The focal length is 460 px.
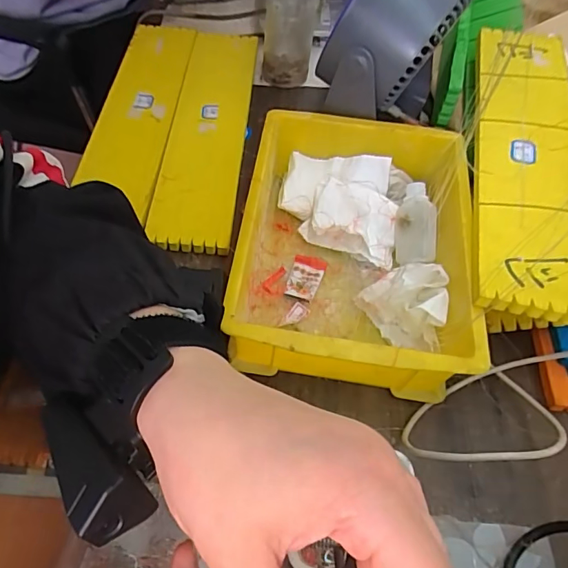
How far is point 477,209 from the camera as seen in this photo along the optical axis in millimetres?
381

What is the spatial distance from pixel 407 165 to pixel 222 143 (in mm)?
192

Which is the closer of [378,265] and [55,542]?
[55,542]

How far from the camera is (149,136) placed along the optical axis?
50.5cm

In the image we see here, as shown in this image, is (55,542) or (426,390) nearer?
(55,542)

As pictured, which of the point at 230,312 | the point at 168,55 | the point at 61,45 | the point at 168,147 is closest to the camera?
the point at 230,312

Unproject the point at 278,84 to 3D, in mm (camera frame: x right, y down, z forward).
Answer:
(-9, -247, 596)

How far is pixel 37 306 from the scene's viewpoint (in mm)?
204

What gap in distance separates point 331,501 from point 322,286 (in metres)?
0.283

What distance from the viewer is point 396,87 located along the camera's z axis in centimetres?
46.0

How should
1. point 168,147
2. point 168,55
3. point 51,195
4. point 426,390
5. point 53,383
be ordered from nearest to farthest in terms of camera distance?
point 53,383 < point 51,195 < point 426,390 < point 168,147 < point 168,55

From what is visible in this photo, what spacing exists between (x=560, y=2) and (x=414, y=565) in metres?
0.789

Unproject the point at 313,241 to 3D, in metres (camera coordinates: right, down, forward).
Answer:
(0.027, -0.038, 0.435)

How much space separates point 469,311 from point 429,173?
0.549ft

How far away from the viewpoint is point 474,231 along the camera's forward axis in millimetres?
371

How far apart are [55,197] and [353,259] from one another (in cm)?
25.6

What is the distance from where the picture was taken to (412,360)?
30.8cm

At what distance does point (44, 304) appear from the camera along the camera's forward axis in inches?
7.96

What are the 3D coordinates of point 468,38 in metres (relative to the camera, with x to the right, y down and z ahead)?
(0.196, -0.262, 0.538)

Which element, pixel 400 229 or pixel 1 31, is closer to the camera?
pixel 400 229

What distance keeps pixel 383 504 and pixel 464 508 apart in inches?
9.00

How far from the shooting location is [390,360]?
1.006 feet

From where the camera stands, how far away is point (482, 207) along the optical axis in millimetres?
380
